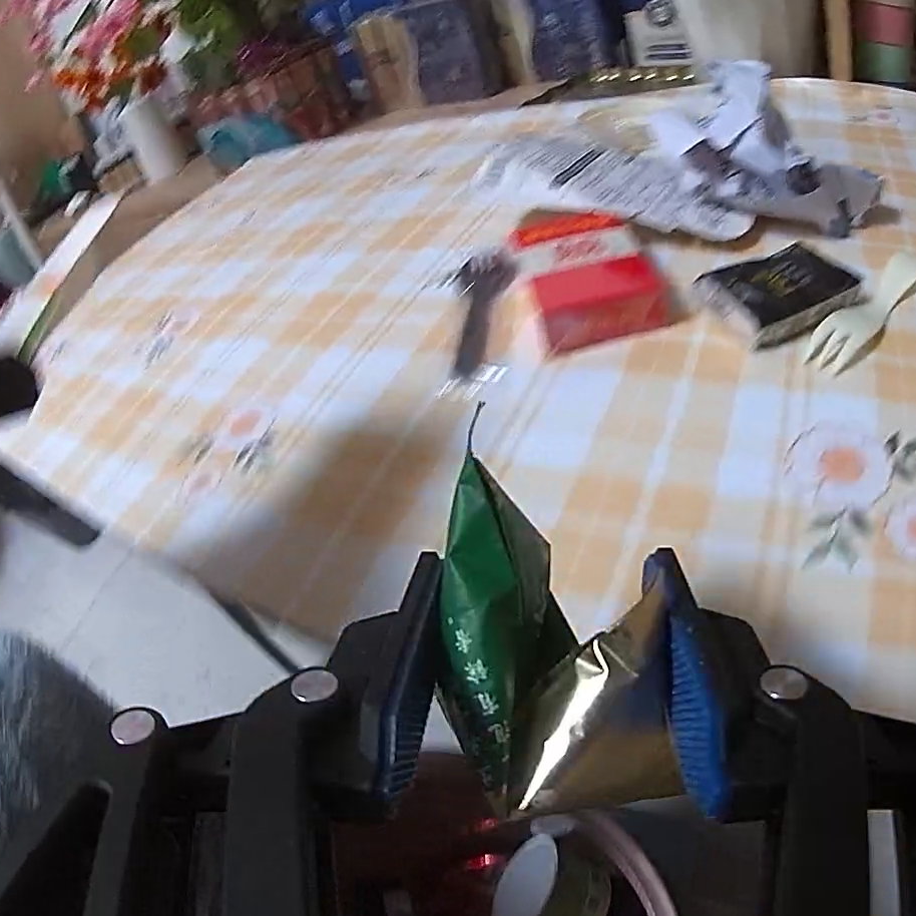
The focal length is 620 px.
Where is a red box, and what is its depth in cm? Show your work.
Pixel: (587, 275)
Opposite edges: (529, 293), (642, 253)
Apparent span = √((642 - 529)² + (293 - 253)²) = 120 px
Actual span ≈ 5.6 cm
Depth = focal length × actual span / apparent span = 620 × 5.6 / 120 = 28.9 cm
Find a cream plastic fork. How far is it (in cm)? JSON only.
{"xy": [838, 343], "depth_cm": 23.5}
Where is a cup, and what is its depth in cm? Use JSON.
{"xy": [554, 895], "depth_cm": 32.5}
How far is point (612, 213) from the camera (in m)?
0.31
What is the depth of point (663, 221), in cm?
30.9
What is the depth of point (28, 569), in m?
0.94
